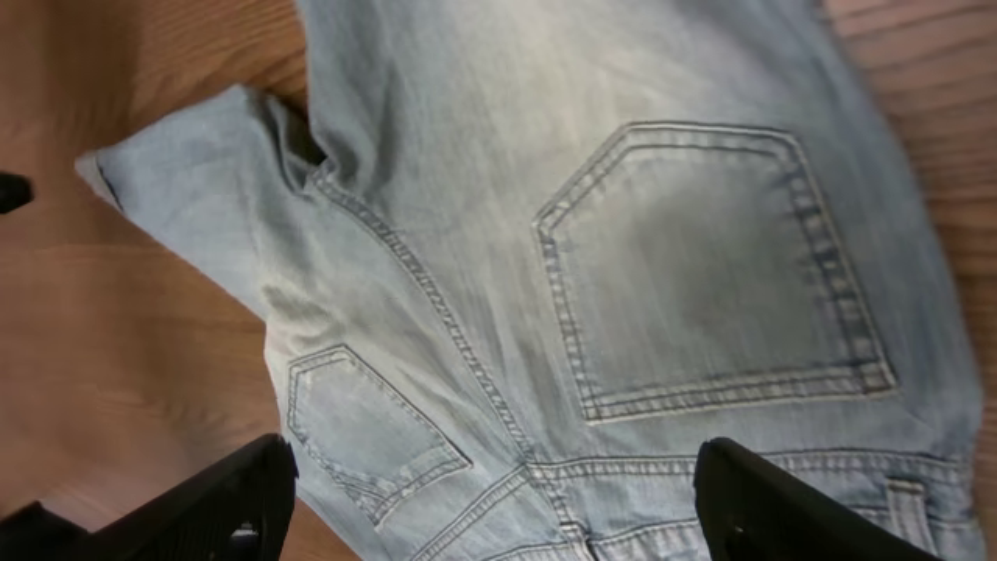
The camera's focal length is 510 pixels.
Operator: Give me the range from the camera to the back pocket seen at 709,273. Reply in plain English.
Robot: In this image, the depth of the back pocket seen at 709,273 is roughly 0.225 m.
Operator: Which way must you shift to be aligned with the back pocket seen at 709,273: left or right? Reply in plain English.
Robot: Relative to my fingers, the back pocket seen at 709,273 is on my right.
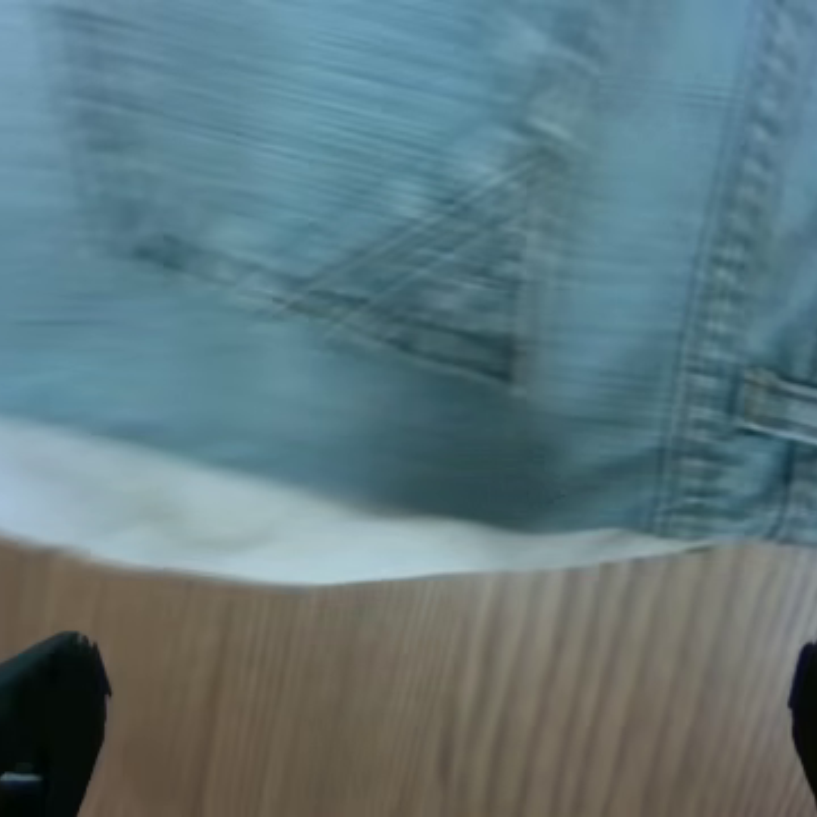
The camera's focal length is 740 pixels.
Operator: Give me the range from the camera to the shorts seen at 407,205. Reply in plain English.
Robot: In this image, the depth of the shorts seen at 407,205 is roughly 0.164 m.
